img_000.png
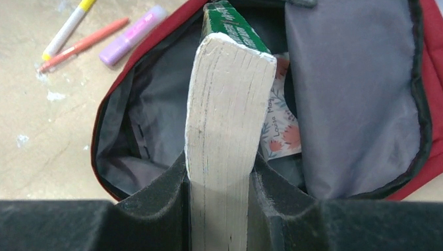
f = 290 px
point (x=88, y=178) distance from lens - 14.5 in
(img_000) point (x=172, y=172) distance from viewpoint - 4.1 in
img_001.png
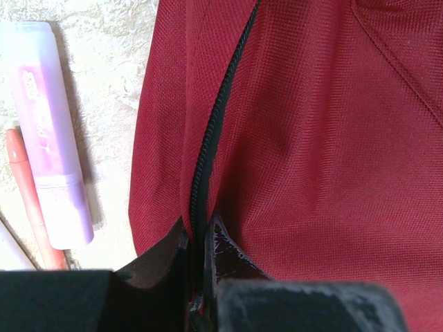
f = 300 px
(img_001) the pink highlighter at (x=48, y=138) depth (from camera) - 5.7 in
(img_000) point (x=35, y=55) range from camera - 16.0 in
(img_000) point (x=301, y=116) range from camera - 11.6 in
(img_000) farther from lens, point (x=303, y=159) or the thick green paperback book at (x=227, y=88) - Point (x=303, y=159)
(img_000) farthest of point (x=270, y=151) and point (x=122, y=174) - Point (x=270, y=151)
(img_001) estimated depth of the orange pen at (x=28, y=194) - 6.3 in
